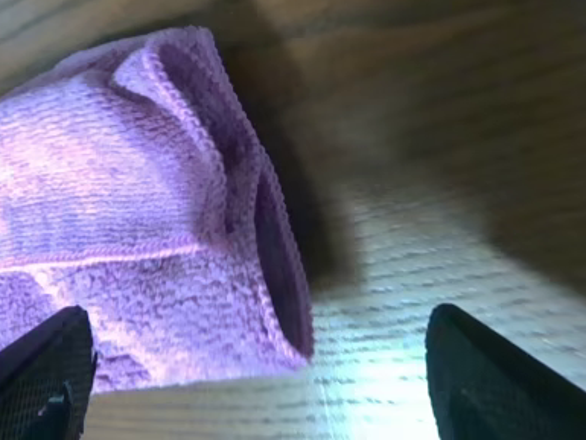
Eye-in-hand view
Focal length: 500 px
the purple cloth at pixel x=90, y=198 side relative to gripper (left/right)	Left
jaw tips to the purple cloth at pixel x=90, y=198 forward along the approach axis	5.1 cm
